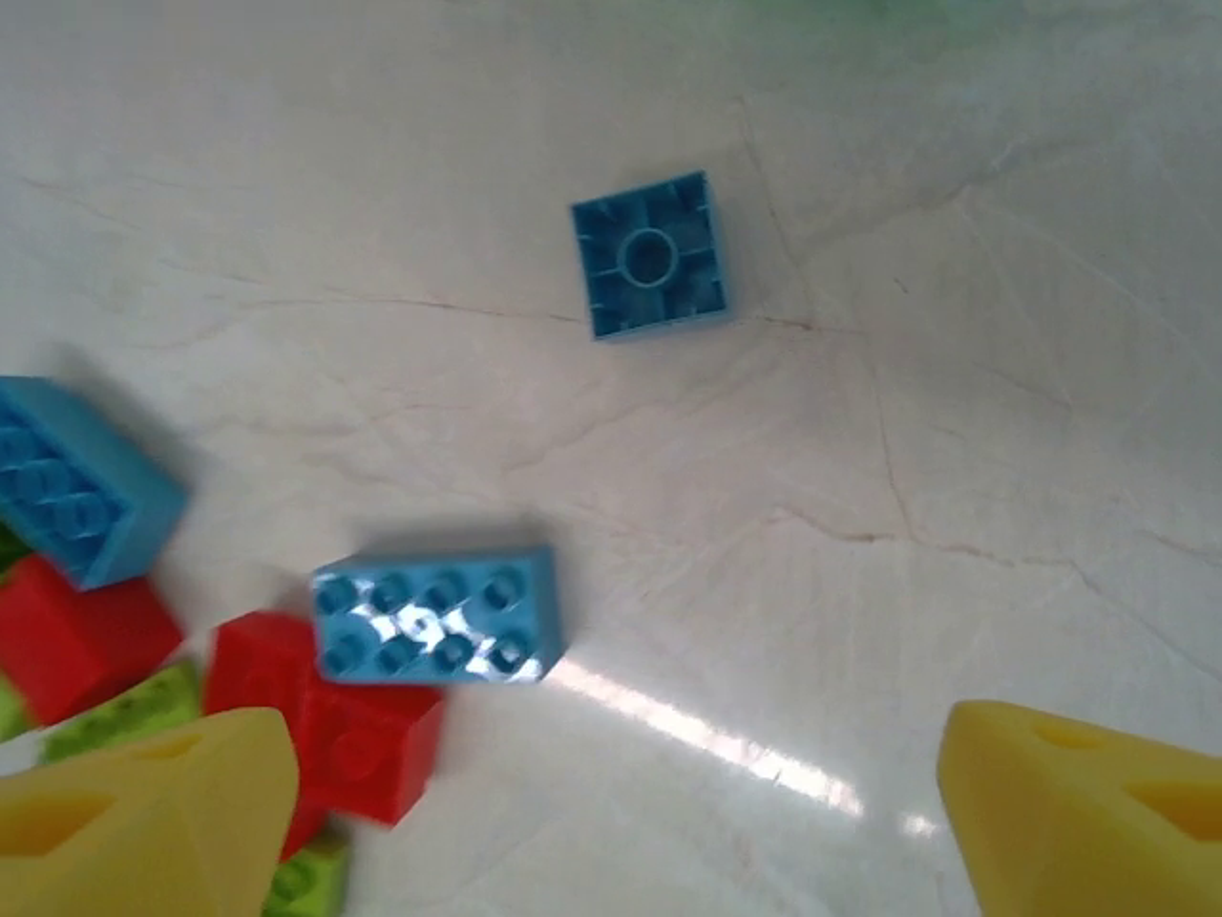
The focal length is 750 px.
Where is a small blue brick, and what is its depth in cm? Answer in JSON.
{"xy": [464, 616], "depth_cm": 19.2}
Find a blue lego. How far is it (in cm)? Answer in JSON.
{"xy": [86, 497], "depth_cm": 21.7}
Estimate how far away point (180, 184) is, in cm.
22.4
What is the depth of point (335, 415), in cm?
21.8
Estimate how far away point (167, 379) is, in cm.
23.1
